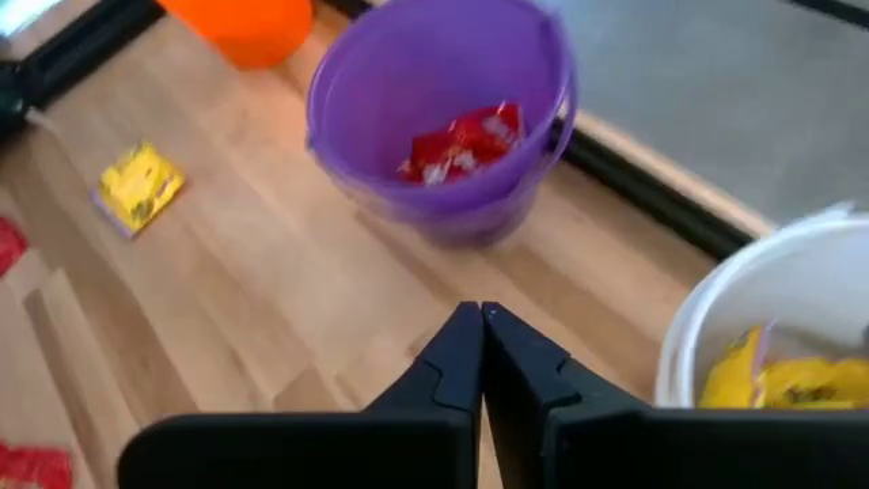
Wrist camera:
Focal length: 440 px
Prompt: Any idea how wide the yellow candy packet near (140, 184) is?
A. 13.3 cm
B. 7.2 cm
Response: B

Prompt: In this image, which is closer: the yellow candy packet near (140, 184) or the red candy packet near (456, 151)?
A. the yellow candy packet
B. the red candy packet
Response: B

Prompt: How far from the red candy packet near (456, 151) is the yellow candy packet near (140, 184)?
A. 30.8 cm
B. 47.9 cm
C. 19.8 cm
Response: A

